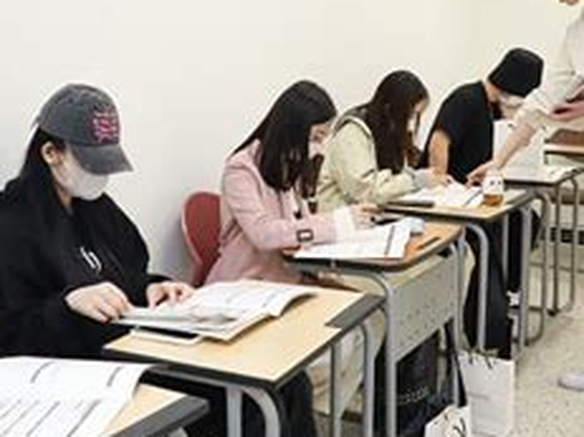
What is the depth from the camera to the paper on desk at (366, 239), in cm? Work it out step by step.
Opposite edges: (296, 258), (422, 227)
Real size across the line of sight ≈ 36.1 cm
Size in pixels = √((422 - 296)² + (258 - 227)²) = 130 px
Focal length ≈ 900 px
Distance = focal length · real size / size in pixels = 900 · 36.1 / 130 = 249.9 cm
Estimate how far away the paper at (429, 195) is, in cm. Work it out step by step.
Opposite edges: (394, 199), (480, 199)
Real size across the line of sight ≈ 32.0 cm
Size in pixels = 480 - 394 = 86 px
Distance = focal length · real size / size in pixels = 900 · 32.0 / 86 = 334.9 cm
